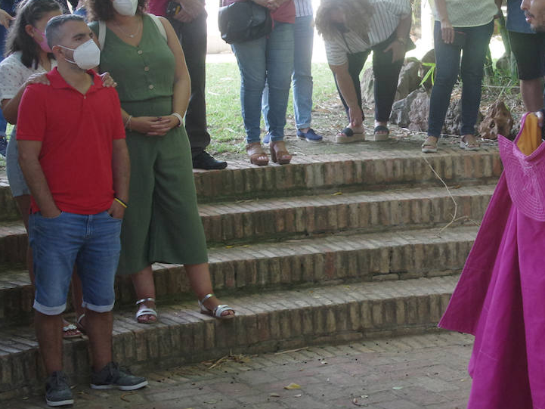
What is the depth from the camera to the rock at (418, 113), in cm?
782.0
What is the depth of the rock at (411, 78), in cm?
850.0
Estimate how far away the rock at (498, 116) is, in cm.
727.7
